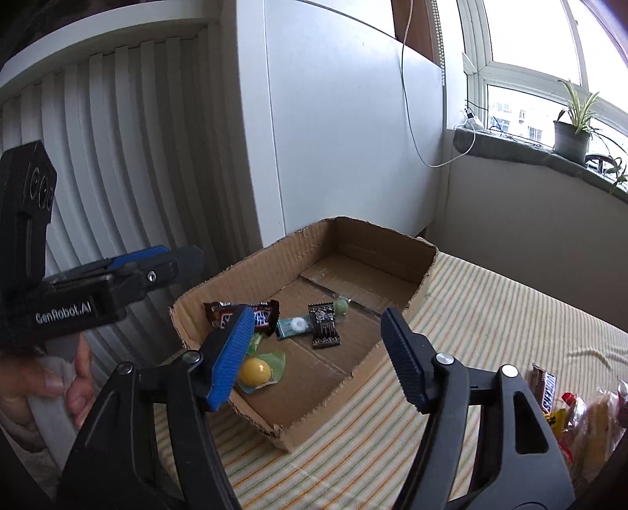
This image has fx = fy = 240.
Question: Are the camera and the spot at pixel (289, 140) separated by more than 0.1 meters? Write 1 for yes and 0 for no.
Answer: 1

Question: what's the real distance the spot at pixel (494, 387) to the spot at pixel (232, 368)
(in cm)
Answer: Close to 10 centimeters.

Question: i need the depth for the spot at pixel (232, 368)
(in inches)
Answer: Roughly 3 inches from the viewpoint.

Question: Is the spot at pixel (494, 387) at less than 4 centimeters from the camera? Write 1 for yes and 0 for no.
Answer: 0

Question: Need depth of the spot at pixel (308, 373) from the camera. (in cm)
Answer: Somewhere near 20 centimeters.

